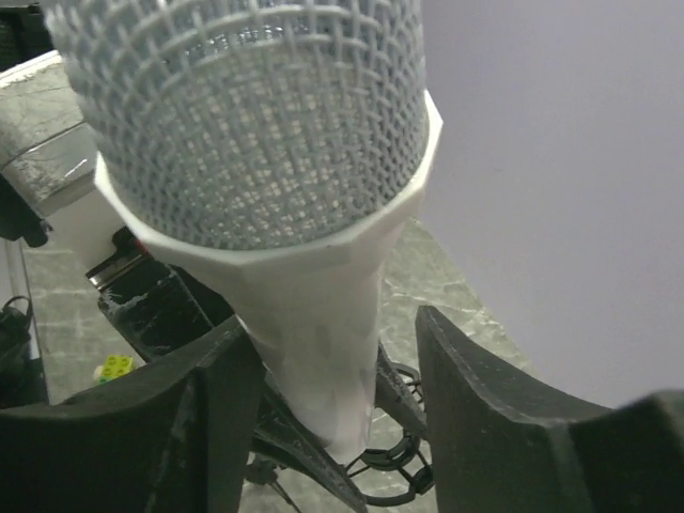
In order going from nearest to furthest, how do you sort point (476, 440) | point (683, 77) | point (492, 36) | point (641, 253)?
1. point (476, 440)
2. point (683, 77)
3. point (641, 253)
4. point (492, 36)

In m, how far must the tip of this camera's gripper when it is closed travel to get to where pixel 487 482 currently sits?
0.09

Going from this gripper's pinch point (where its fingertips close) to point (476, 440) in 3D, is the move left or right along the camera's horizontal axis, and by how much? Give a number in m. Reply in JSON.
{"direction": "right", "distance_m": 0.018}

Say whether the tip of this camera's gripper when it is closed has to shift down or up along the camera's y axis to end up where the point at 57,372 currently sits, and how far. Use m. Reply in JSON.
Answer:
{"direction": "down", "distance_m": 0.141}

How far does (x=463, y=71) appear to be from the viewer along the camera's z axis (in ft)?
2.67

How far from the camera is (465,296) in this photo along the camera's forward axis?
88.4 centimetres

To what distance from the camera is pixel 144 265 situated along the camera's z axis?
0.541 feet

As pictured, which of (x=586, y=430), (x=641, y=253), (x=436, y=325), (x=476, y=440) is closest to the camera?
(x=586, y=430)

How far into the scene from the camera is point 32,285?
71.6cm

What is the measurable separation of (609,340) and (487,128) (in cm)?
39.8

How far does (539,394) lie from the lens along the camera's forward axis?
7.7cm

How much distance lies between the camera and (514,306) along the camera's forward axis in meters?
0.83

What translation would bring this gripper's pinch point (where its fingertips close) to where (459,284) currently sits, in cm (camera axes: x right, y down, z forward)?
(22.9, 3.7, 75.0)

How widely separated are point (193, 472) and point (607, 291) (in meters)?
0.72

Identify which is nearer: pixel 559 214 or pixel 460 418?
pixel 460 418

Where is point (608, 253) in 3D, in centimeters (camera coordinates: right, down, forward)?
(38.7, -0.4, 65.4)

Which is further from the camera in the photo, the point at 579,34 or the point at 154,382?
the point at 579,34

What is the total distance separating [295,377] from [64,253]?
30.48 inches

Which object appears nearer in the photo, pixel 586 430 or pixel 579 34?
pixel 586 430

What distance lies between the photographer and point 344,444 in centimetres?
18.2

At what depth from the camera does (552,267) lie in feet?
2.44

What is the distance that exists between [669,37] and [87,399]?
688 millimetres

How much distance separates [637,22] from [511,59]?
0.20 m

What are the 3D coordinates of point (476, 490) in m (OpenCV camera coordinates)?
(0.019, 0.032, 0.063)

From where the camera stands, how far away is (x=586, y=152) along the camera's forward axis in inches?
25.66

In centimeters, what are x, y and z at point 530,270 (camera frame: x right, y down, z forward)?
(32.4, 2.5, 78.3)
